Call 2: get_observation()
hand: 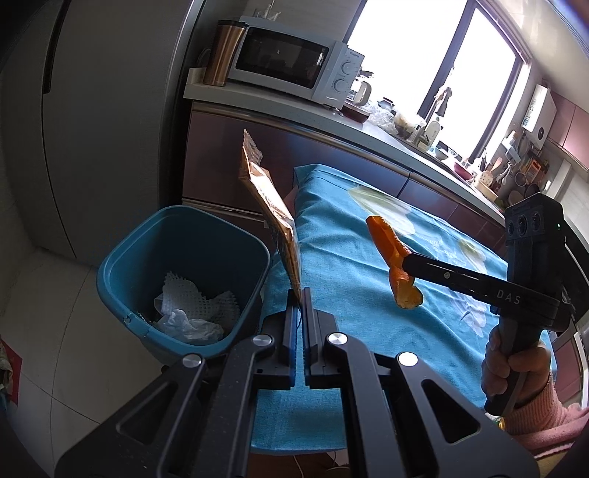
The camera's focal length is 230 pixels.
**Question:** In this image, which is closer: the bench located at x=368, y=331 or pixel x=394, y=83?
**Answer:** The bench located at x=368, y=331.

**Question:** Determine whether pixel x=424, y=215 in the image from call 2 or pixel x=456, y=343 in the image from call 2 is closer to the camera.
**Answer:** Pixel x=456, y=343 in the image from call 2.

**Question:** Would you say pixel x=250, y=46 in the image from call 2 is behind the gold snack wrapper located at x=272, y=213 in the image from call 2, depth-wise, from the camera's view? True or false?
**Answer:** True.

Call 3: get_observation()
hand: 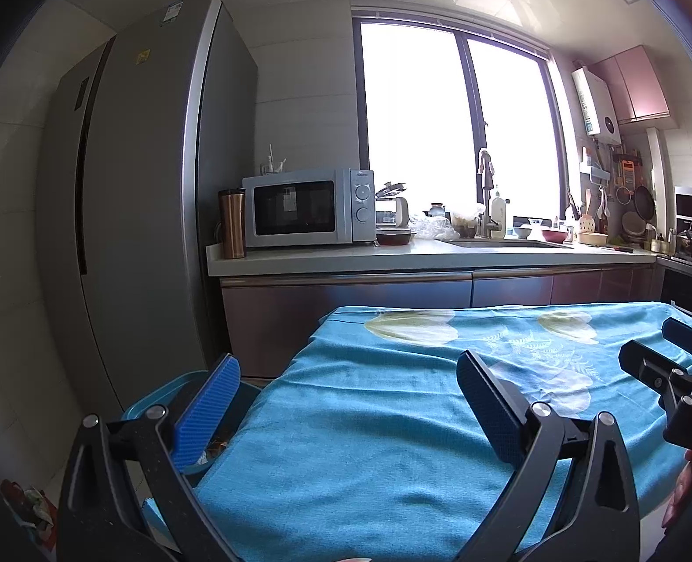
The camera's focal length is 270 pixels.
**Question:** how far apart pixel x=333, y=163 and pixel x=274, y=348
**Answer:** Approx. 0.867 m.

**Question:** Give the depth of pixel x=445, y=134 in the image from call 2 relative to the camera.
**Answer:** Approx. 1.264 m.

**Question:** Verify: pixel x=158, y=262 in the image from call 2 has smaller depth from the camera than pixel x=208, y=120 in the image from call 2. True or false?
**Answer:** True.

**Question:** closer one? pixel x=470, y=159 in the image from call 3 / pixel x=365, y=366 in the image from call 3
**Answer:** Pixel x=365, y=366 in the image from call 3.

